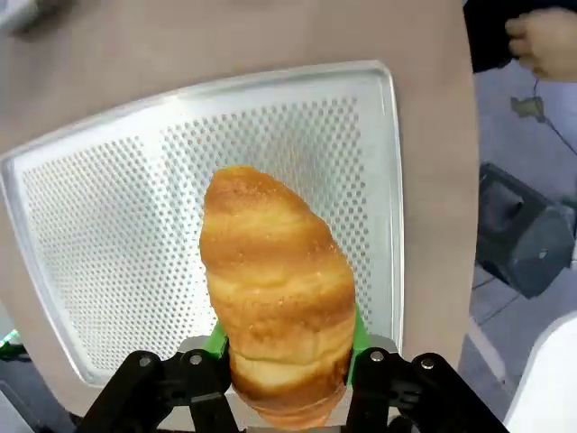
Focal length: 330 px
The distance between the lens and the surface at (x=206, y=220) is 10.5 centimetres.
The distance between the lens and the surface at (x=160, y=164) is 26.6 centimetres.
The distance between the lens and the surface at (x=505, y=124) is 109.5 centimetres.
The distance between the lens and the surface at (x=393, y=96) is 23.6 centimetres.
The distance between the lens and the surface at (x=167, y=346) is 32.6 centimetres.
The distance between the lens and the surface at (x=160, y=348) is 32.8 centimetres.
